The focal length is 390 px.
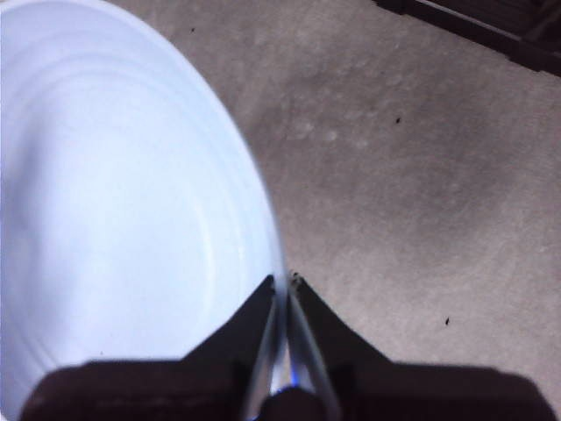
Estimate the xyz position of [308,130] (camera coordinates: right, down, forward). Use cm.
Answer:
(1.9, -7.0, 35.0)

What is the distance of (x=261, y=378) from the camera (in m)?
0.090

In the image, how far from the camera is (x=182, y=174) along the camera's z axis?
175mm

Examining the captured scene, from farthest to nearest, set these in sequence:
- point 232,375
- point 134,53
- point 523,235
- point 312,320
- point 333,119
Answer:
point 333,119
point 523,235
point 134,53
point 312,320
point 232,375

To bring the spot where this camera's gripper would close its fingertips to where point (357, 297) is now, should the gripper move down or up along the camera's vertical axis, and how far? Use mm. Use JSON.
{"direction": "down", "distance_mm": 50}

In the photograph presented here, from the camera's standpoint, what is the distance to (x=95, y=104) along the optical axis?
17.9 cm

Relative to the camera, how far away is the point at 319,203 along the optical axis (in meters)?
0.347

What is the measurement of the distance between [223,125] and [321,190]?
18.9cm

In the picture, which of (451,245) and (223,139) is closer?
(223,139)

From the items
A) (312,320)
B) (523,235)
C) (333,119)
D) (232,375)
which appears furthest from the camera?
(333,119)

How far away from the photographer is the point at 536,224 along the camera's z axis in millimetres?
297

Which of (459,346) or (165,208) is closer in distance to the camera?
(165,208)

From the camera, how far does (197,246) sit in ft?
0.576

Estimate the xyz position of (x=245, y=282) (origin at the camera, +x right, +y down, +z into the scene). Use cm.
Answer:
(-1.8, 3.1, 16.7)

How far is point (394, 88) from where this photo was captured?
1.078 feet

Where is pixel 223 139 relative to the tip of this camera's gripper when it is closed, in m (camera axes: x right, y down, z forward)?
(-0.027, -0.056, 0.034)

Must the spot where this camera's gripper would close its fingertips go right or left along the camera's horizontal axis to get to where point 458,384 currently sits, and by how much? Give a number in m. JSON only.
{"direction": "right", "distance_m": 0.024}

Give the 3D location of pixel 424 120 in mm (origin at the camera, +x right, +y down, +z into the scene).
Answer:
(111, -72, 321)

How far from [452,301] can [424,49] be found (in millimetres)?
203

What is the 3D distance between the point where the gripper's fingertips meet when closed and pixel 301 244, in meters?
0.219

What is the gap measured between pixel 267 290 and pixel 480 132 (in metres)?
0.262

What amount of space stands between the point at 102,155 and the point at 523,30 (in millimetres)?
292

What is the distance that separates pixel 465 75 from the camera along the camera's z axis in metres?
0.312

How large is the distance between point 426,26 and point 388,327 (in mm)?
248

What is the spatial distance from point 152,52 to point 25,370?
0.168m

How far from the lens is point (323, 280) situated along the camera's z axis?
0.346 m
